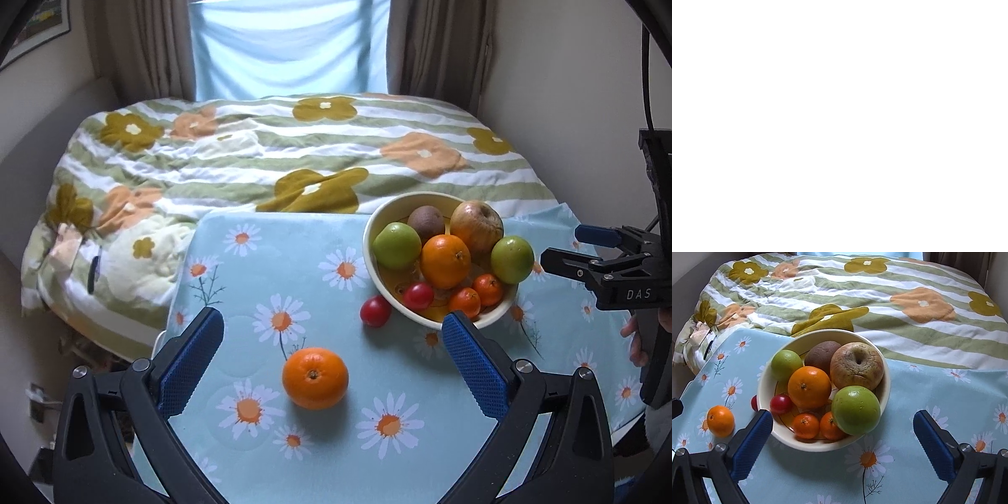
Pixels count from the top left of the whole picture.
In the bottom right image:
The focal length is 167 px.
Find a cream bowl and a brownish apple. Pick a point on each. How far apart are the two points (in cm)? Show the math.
Cream bowl: at (885, 393), depth ≈ 20.8 cm
Brownish apple: at (857, 366), depth ≈ 20.1 cm
Gap in the image plane ≈ 5.1 cm
Depth gap = 20.8 − 20.1 = 0.7 cm
Distance = √(gap in the image plane² + depth gap²) = √(5.1² + 0.7²) = 5.1 cm
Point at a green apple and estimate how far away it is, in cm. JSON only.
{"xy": [856, 410], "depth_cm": 15.7}
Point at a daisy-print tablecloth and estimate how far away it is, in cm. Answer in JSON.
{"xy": [936, 396], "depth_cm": 22.6}
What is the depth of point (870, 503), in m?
0.156
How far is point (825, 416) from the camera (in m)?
0.203
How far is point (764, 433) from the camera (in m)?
0.096
